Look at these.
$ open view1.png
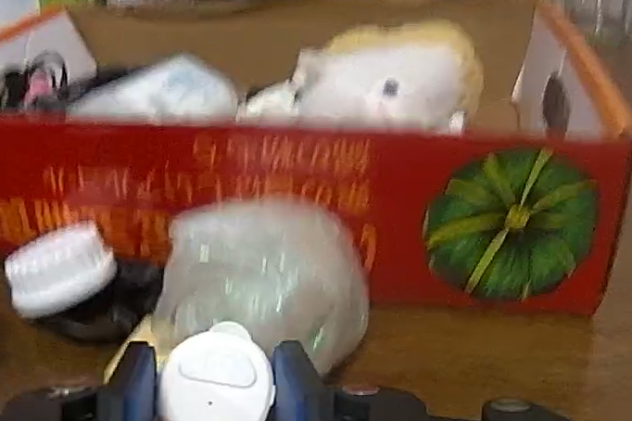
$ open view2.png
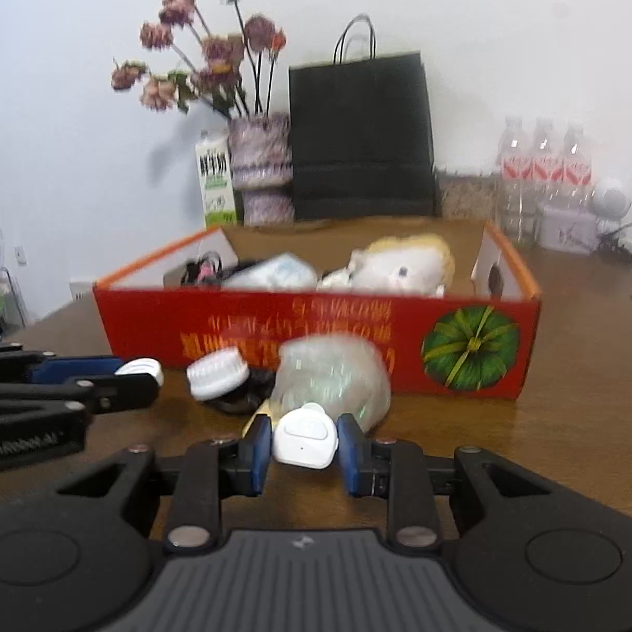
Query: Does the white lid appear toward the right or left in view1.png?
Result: Left.
